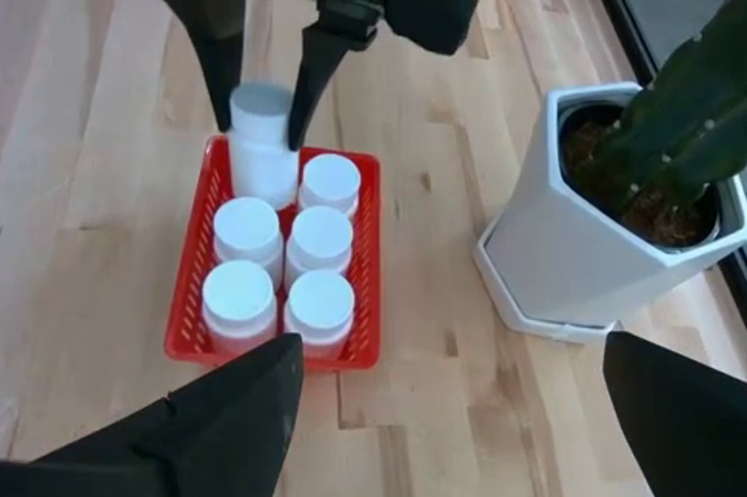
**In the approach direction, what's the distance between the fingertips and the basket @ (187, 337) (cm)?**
14

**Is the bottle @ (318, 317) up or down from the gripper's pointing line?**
down

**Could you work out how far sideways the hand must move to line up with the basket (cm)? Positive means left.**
13

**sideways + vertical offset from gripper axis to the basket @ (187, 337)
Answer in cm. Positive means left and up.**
[13, -7]

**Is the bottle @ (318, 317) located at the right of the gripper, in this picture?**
Nope.

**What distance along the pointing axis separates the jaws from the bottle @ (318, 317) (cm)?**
15

